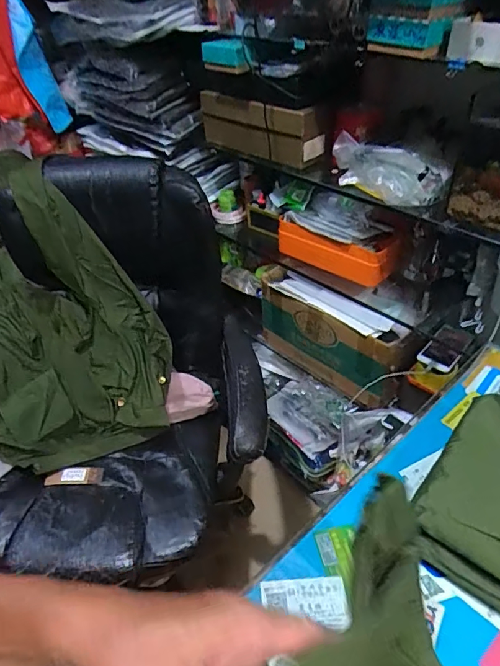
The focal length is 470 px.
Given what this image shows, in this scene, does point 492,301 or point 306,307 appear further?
point 306,307

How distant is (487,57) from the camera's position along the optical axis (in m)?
0.68

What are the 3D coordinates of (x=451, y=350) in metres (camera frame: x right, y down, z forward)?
(0.474, 0.042, 1.101)

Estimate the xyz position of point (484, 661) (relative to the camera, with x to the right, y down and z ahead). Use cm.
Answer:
(22.9, 32.1, 45.6)

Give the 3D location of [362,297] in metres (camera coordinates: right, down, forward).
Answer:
(0.294, -0.093, 1.221)

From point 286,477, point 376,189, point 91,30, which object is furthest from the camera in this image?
point 286,477

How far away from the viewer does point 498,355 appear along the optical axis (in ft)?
2.59

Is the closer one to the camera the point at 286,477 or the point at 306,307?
the point at 306,307

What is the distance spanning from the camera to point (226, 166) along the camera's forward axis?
1.32m

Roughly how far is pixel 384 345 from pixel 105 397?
68.6cm

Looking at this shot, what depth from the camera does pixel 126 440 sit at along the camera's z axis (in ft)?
3.78

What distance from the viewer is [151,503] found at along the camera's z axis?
101.1 centimetres

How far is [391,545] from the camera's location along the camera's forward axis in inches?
12.15

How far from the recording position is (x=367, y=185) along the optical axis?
0.92 metres

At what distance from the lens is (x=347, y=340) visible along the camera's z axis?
1142 millimetres

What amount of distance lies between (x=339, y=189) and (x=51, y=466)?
89.7cm

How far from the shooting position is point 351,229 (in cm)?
111.9

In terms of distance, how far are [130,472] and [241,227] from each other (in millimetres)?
742

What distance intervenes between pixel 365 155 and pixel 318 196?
257mm

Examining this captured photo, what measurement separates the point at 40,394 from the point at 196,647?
39.90 inches

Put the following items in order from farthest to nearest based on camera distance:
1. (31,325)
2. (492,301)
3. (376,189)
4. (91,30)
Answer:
(91,30), (31,325), (492,301), (376,189)

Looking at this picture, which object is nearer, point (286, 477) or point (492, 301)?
point (492, 301)

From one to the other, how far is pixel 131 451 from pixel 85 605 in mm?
918
